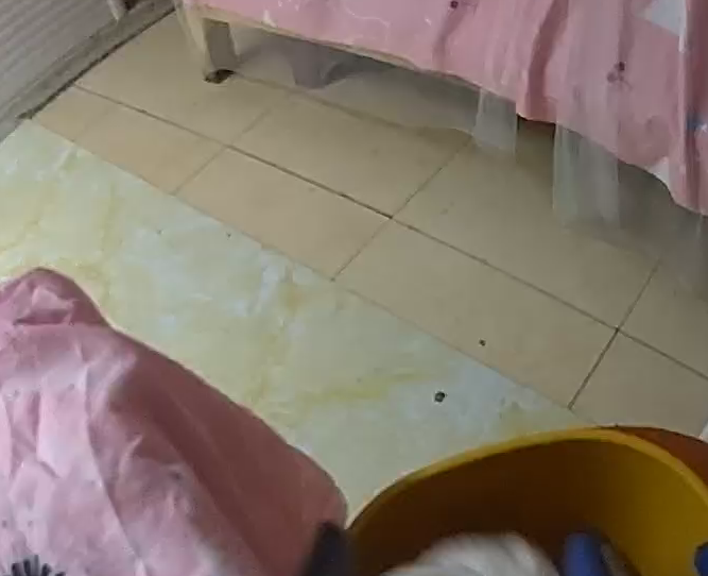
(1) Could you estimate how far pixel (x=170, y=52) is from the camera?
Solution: Around 1912 millimeters
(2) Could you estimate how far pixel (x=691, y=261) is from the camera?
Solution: Around 1082 millimeters
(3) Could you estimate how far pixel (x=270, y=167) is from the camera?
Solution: Around 1476 millimeters
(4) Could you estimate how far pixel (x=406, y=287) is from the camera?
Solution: Around 1207 millimeters
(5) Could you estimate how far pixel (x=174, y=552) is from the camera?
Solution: Around 200 millimeters
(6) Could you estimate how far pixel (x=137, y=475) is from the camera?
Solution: Around 216 millimeters
